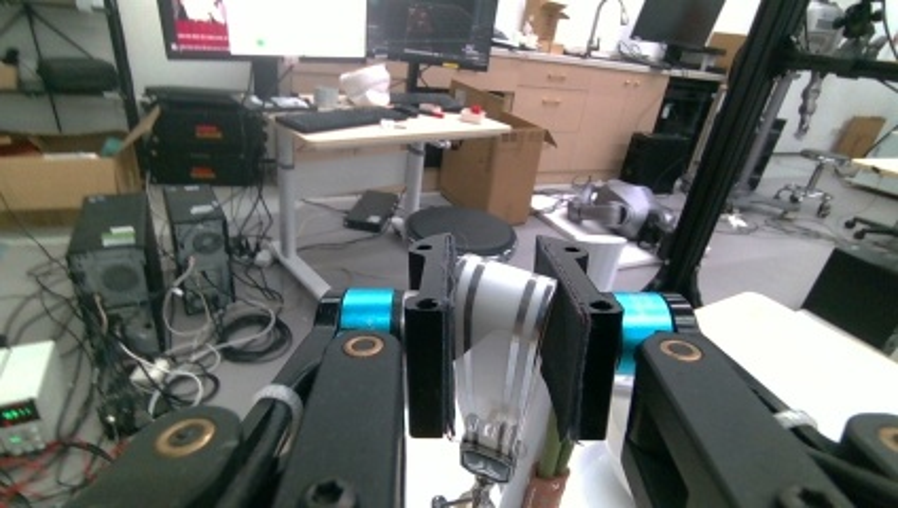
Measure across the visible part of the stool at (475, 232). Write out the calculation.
Real span ~ 30.3 cm
Edge pixels: (408, 220), (514, 240)
Span in the image = sqrt((514 - 408)**2 + (240 - 220)**2) = 108 px
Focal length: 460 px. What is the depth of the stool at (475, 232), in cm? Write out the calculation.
Distance from the camera = focal length * real span / span in the image = 460 * 30.3 / 108 = 129.1 cm
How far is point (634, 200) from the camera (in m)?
2.369
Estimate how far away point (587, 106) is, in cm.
311.7
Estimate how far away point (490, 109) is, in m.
2.311
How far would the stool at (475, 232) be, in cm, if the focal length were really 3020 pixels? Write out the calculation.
Distance from the camera = focal length * real span / span in the image = 3020 * 30.3 / 108 = 847.3 cm
